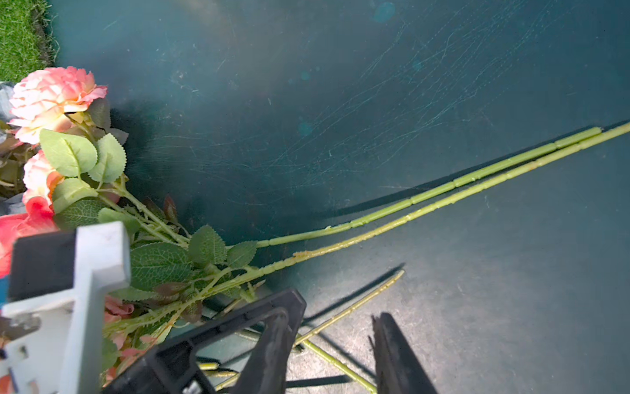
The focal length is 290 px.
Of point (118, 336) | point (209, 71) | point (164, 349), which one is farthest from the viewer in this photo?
point (209, 71)

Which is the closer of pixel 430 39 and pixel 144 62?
pixel 430 39

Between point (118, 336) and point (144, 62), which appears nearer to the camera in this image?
point (118, 336)

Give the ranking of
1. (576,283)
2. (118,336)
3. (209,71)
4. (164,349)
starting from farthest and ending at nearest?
1. (209,71)
2. (118,336)
3. (576,283)
4. (164,349)

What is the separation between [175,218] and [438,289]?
247 mm

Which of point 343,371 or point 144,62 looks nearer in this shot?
point 343,371

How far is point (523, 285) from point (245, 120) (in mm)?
265

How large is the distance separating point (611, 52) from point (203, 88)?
0.347 metres

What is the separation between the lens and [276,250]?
0.888 feet

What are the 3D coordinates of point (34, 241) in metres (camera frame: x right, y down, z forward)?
(-0.143, 0.021, 0.155)

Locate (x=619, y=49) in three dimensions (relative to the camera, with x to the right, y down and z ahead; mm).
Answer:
(225, -101, 202)

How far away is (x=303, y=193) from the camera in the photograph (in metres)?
0.265

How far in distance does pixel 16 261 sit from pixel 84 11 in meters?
0.331

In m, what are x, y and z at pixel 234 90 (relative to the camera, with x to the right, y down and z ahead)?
(-0.079, -0.100, 0.286)

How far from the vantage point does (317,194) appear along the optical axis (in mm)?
261

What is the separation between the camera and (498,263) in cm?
22.3

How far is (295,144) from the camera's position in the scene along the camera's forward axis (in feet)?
0.879

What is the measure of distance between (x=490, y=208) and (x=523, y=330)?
85 mm

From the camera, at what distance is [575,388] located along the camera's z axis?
209mm

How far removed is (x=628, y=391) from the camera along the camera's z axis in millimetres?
201

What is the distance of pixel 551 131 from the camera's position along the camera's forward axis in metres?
0.214

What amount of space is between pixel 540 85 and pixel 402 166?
0.389ft

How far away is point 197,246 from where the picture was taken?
0.249 m
